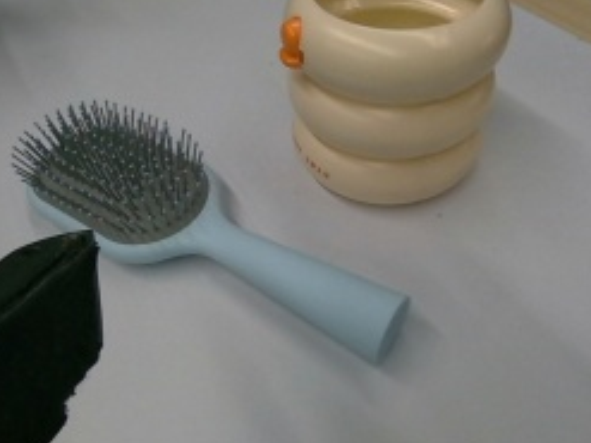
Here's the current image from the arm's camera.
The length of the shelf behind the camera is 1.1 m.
(1) Distance of the spot at column 226, row 235 relative to the straight handle at column 309, row 290? (in cm) Reply in plain English.
Solution: I get 5.2 cm.
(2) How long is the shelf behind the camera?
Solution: The shelf behind the camera is 1.1 m long.
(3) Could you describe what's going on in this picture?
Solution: A light blue hairbrush with dark bristles lies on a pale surface, next to a cream-coloured container shaped like stacked rings. The container has a small orange piece on its side. A dark, rough-edged object, probably part of the gripper, pokes in from the lower left.
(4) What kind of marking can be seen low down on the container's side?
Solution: Small reddish lettering
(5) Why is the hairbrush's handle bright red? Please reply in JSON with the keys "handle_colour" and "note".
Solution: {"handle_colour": "light blue", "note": "The handle isn't bright red; it is light blue."}
